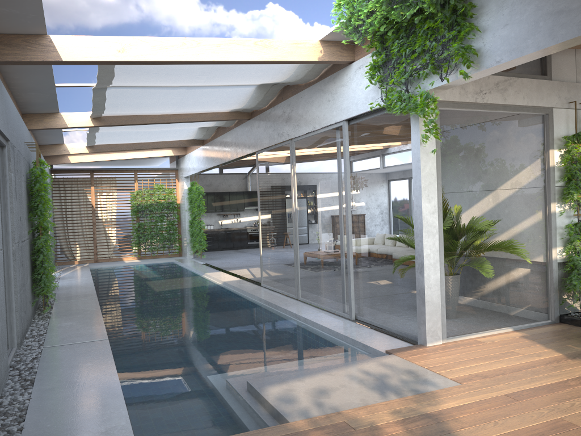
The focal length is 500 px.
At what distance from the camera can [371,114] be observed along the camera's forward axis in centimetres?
637

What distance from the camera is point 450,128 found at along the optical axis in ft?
18.4

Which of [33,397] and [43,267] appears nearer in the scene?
[33,397]

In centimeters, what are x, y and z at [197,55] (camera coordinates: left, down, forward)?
(106, -185, 572)

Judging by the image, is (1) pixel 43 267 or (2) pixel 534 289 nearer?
(2) pixel 534 289

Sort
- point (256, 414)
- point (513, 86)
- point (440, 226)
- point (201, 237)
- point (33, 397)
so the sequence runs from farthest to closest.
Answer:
point (201, 237), point (513, 86), point (440, 226), point (33, 397), point (256, 414)

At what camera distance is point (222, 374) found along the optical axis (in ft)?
16.5

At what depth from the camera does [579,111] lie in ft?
20.9

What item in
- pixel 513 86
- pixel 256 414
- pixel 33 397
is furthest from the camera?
pixel 513 86

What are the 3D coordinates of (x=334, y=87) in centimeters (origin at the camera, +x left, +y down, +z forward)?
(-61, -182, 704)

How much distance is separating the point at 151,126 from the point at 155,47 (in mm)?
5367

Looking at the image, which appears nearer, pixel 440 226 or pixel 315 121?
pixel 440 226

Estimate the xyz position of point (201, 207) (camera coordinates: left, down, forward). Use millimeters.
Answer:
(2786, -327, 15689)

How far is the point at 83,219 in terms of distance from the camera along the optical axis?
16620mm

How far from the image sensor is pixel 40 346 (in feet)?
20.1

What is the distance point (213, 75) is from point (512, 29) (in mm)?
3941

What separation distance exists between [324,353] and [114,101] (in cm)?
531

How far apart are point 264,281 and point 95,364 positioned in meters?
5.04

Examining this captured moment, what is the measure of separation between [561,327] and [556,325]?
0.38 feet

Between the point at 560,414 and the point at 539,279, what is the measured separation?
2870 mm

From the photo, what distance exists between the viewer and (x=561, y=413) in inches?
142

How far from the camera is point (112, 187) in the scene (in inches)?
685

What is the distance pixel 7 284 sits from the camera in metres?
5.71
